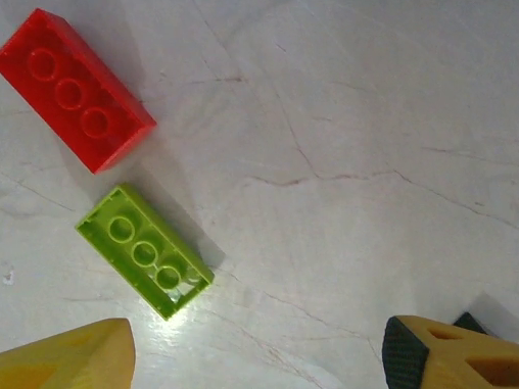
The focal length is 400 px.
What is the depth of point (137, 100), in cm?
18.5
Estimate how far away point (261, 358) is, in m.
0.211
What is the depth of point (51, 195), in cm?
20.1
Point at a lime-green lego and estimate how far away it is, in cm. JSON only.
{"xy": [129, 233], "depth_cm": 19.3}
